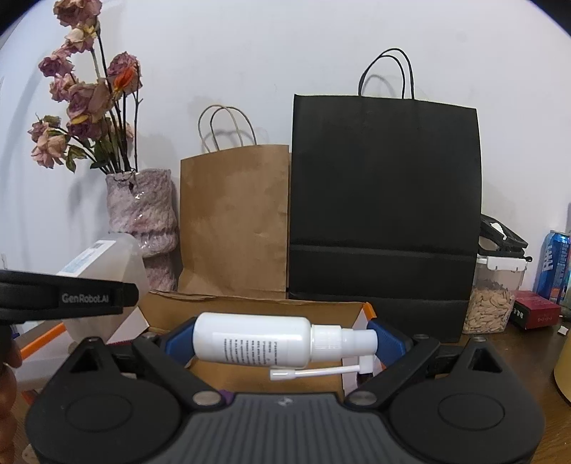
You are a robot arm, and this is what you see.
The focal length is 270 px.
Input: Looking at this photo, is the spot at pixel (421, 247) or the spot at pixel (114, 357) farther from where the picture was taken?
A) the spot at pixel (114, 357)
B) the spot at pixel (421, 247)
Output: B
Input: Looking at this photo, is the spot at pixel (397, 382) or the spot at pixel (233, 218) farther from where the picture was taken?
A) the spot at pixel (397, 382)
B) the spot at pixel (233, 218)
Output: B
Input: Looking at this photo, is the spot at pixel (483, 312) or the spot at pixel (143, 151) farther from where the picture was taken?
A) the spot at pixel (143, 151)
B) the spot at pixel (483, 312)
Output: A
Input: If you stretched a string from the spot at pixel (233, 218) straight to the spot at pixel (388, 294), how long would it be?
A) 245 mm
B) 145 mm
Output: A
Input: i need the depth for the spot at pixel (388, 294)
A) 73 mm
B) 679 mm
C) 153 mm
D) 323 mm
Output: D
